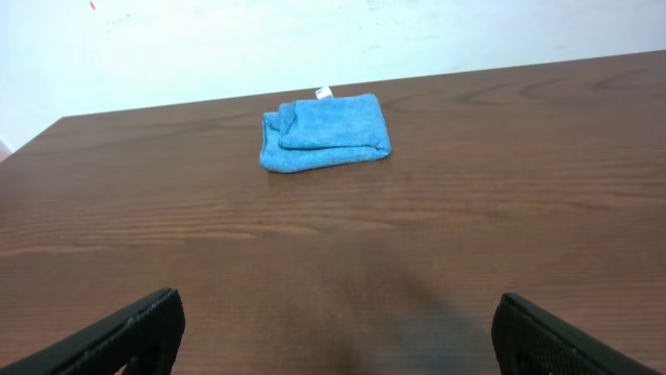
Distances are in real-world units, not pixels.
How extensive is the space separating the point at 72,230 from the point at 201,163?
0.530 feet

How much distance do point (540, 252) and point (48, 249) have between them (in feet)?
1.587

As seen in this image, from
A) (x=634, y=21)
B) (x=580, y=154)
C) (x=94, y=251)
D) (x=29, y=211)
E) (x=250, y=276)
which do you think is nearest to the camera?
(x=250, y=276)

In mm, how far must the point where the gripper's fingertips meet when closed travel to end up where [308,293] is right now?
190

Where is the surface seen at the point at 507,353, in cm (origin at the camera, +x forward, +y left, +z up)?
(8.8, -4.5, -4.3)

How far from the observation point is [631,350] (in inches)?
8.43

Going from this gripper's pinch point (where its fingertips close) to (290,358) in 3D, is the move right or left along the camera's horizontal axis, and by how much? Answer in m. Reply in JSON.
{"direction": "left", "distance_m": 0.031}

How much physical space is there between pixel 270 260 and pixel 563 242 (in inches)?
10.05

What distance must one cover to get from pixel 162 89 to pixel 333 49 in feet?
1.084

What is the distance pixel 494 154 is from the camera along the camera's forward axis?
1.279 feet

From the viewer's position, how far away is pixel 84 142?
0.552 m

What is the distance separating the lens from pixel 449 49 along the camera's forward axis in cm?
58.1

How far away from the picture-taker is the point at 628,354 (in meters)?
0.213

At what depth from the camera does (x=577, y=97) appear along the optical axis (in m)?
0.469

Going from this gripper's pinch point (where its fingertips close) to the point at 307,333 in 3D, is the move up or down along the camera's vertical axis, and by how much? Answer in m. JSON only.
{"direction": "down", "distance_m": 0.075}

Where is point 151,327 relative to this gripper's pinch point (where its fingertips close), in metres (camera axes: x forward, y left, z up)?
(-0.015, 0.043, 0.000)

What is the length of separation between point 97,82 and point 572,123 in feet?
2.575

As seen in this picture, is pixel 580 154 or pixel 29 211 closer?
pixel 580 154

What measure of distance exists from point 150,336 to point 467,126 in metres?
0.439

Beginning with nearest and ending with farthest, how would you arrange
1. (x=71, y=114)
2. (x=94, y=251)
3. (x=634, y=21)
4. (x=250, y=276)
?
(x=250, y=276)
(x=94, y=251)
(x=634, y=21)
(x=71, y=114)

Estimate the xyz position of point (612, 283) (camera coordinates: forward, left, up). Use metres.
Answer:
(0.250, -0.207, -0.072)

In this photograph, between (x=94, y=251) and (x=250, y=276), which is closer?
(x=250, y=276)

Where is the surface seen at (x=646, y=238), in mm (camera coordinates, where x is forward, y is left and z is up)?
(277, -258, -42)

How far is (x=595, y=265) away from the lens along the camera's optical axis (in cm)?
26.4

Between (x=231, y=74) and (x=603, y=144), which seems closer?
(x=603, y=144)

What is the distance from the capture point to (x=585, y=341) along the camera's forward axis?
0.067 m

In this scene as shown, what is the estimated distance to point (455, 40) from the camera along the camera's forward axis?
57.1 cm
